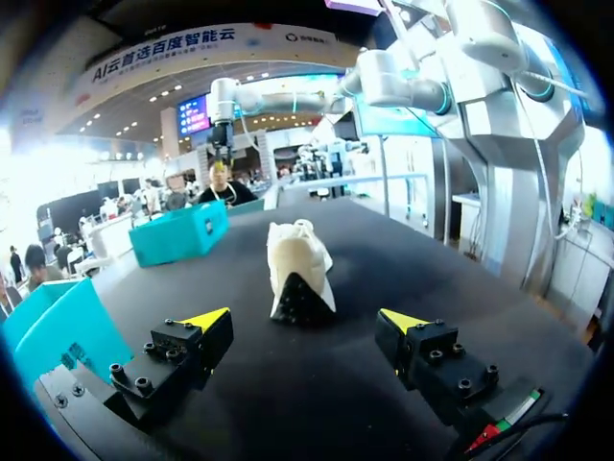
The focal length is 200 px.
[request] Tell me how far into the scene pixel (190, 133) sits, measured from the camera.
[A] 19.5 ft
[B] 42.8 ft
[C] 93.7 ft
[D] 205.2 ft
[reply] [A] 19.5 ft
[request] What distance separates the shoe @ (299, 270) from the camera?
[A] 0.8 ft
[B] 0.2 ft
[C] 0.4 ft
[D] 1.6 ft
[reply] [A] 0.8 ft
[request] Is pixel (397, 199) out past 15 ft from the camera?
[A] Yes
[B] No
[reply] [B] No
[request] Pixel (321, 74) is how far from the shoe @ (299, 270)?
[A] 49.2 ft
[B] 86.4 ft
[C] 28.0 ft
[D] 151.6 ft
[reply] [C] 28.0 ft
[request] How much deeper does pixel (138, 166) sit in the image than pixel (372, 169)?
[A] 2.7 ft
[B] 6.6 ft
[C] 4.2 ft
[D] 10.3 ft
[reply] [B] 6.6 ft
[request] Could you estimate how far pixel (360, 352) is from the camera?
[A] 1.0 ft
[B] 0.7 ft
[reply] [B] 0.7 ft
[request] Does the camera see pixel (321, 74) from a shorter distance than pixel (470, 189)?
[A] No
[B] Yes
[reply] [A] No
[request] Could you work out the distance between pixel (190, 133) and pixel (470, 189)?
[A] 18.3 ft
[B] 26.7 ft
[reply] [B] 26.7 ft
